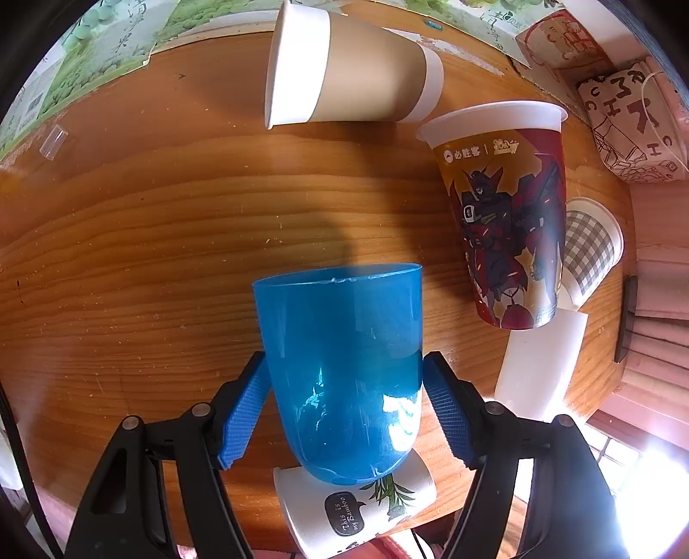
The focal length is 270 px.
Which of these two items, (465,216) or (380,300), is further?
(465,216)

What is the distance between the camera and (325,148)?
0.13 meters

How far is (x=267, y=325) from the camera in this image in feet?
0.30

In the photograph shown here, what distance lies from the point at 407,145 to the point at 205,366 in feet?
0.58

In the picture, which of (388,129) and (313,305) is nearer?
(313,305)

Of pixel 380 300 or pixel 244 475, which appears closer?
pixel 380 300

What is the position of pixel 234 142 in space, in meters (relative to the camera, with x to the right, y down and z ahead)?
(-0.062, -0.081, 0.122)

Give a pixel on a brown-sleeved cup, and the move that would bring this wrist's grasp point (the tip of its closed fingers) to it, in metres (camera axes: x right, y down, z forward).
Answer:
(349, 71), offset (0.002, -0.124, -0.048)

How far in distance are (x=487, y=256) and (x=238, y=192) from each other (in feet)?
0.43

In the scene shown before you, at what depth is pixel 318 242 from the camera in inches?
5.46

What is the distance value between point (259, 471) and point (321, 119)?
0.22 metres

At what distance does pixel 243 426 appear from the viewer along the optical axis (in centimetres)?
7.9

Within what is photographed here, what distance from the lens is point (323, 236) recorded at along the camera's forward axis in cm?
13.9

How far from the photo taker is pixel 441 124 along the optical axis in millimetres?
100

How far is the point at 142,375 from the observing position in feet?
0.40

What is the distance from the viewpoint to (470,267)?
0.14m

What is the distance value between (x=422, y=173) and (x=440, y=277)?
0.07 m

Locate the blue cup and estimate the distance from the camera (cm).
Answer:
(339, 366), 8.5 cm

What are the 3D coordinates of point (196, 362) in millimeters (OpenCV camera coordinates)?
(-85, 43, 129)
